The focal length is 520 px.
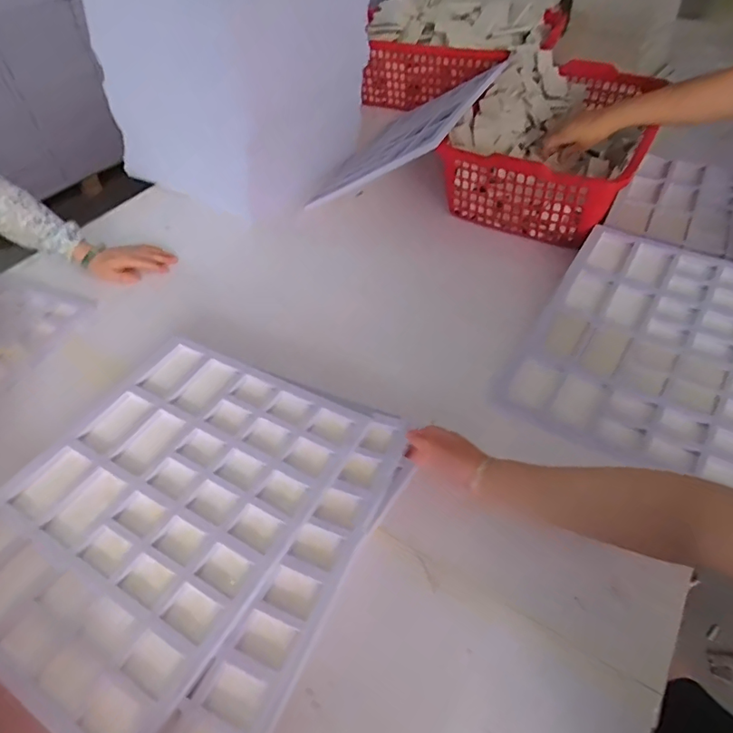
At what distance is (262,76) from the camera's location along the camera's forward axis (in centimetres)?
101.1

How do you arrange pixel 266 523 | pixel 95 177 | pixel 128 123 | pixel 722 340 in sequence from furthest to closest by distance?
pixel 95 177 → pixel 128 123 → pixel 722 340 → pixel 266 523

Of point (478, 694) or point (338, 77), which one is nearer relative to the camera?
point (478, 694)

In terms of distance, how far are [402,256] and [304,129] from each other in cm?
33.9

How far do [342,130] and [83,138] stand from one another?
5.673 feet

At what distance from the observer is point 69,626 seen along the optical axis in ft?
1.712

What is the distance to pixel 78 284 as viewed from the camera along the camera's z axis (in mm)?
947

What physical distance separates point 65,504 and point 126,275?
1.610 ft

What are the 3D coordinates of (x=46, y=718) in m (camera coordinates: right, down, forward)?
(-0.288, 0.316, 0.465)

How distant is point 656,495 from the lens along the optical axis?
18.67 inches

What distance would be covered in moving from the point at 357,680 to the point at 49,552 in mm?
365

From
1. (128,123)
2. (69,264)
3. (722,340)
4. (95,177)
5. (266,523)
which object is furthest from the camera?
(95,177)

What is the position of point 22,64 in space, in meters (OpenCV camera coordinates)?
(-1.339, -1.173, 2.012)

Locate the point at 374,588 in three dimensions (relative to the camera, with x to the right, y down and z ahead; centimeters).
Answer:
(0.8, 23.6, 55.4)

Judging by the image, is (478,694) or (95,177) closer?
(478,694)

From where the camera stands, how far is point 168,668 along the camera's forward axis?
1.617ft

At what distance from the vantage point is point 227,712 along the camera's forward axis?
1.556 feet

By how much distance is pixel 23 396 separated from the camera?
84.4cm

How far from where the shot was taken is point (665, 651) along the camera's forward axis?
52.6cm

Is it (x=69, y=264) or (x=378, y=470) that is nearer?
(x=378, y=470)

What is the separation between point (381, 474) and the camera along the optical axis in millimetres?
622

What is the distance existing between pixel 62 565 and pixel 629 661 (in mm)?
601

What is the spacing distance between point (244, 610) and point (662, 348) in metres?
0.667
